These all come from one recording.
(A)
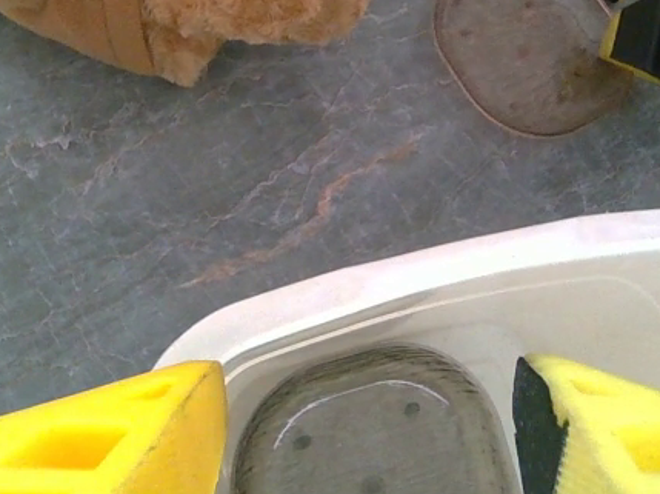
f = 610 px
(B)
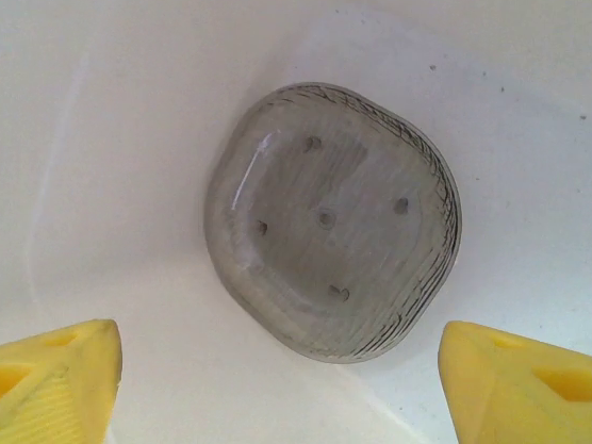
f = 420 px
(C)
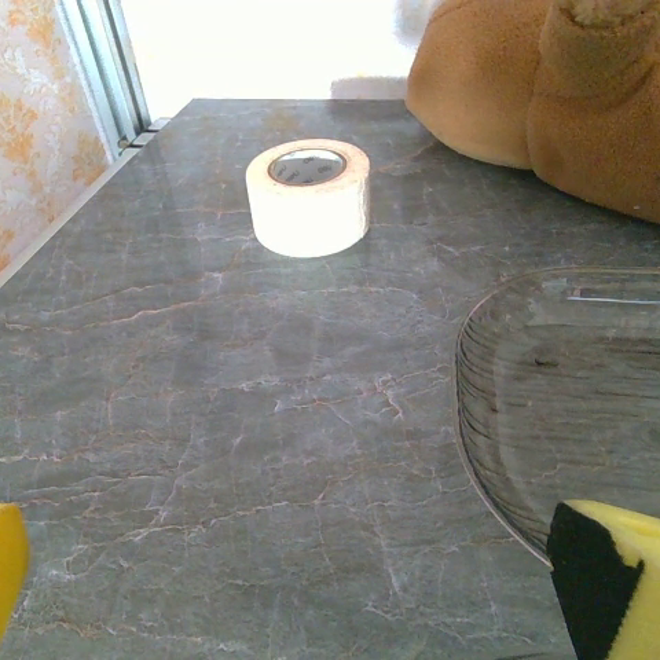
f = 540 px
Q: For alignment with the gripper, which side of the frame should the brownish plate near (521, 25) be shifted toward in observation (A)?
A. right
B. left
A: B.
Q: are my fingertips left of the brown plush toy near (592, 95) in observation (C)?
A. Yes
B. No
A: A.
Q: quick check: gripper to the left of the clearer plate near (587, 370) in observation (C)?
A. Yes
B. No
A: A.
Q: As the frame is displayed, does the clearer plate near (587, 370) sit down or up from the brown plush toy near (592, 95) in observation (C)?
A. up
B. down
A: B.
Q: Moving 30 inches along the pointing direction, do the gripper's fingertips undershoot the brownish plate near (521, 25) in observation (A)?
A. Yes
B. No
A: B.
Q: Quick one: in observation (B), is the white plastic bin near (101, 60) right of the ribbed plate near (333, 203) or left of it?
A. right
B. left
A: B.
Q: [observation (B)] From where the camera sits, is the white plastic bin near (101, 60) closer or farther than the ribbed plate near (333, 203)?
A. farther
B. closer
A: B.
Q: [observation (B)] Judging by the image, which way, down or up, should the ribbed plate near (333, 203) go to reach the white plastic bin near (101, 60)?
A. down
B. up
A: B.
